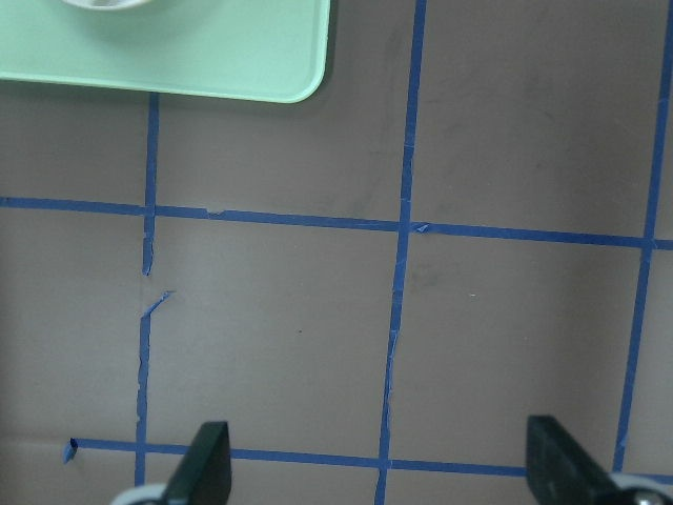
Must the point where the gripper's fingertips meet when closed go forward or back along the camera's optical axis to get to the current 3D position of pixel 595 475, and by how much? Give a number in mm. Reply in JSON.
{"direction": "back", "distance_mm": 49}

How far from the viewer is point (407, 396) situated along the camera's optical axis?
48.8 centimetres

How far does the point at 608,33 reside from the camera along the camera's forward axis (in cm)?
45.3

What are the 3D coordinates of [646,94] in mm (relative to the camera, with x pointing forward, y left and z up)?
(458, -291, 151)

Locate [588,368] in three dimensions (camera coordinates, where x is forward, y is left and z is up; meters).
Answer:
(0.485, -0.250, -0.114)

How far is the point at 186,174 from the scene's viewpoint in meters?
0.464

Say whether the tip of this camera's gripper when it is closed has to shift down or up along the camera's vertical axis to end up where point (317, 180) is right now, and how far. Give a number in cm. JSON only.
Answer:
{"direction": "up", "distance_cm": 12.8}

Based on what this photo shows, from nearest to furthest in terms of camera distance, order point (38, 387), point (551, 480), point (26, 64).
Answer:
1. point (551, 480)
2. point (26, 64)
3. point (38, 387)

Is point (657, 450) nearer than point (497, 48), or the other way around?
point (497, 48)

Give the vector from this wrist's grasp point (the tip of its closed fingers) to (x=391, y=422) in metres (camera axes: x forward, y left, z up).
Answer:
(0.330, -0.042, -0.111)

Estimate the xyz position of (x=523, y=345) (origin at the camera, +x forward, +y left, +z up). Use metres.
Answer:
(0.483, -0.183, -0.090)

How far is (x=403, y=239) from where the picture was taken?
0.472 m

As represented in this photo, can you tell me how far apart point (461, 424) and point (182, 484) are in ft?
1.405

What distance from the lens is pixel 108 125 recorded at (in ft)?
1.506

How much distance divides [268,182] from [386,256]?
133 millimetres

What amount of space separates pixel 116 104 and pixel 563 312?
0.473 meters

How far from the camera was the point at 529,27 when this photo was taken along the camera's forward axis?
0.452 meters

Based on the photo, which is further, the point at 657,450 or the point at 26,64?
the point at 657,450

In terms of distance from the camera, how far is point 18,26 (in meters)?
0.449

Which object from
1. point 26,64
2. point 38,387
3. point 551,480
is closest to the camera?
point 551,480

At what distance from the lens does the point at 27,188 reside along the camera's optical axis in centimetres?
46.5

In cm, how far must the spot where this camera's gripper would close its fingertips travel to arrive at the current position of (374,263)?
31.8

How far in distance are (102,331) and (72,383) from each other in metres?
0.062

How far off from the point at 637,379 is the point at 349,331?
29.3 cm

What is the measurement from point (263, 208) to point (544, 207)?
270 millimetres

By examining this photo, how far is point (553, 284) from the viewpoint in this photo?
0.477 m

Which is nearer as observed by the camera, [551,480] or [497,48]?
[551,480]
